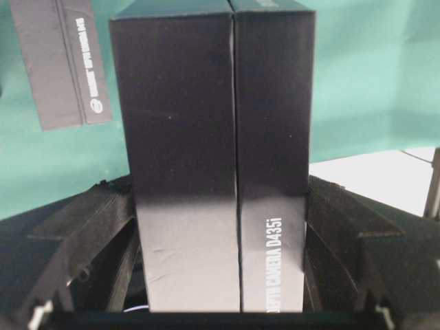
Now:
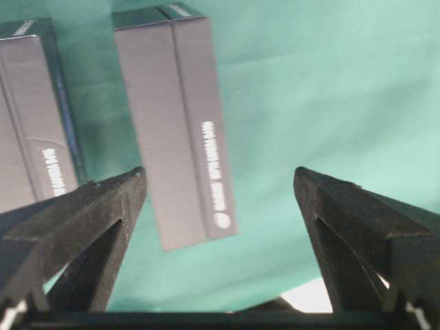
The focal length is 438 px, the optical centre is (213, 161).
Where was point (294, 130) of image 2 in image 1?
hidden
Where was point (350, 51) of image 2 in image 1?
out of view
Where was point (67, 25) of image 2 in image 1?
out of view
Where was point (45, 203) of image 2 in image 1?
on the gripper
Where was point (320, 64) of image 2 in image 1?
out of view
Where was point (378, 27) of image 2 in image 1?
out of view
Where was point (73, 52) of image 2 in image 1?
out of view
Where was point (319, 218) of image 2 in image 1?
on the gripper
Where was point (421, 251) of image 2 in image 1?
on the gripper
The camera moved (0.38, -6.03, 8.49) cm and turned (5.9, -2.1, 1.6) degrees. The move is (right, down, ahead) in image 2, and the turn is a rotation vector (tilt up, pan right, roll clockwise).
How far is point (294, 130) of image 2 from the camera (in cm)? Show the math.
In image 1: hidden, so can't triangulate
Depth by eye ≈ 37.9 cm
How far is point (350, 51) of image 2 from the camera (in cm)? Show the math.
In image 1: out of view, so can't triangulate
Depth by eye ≈ 36.5 cm
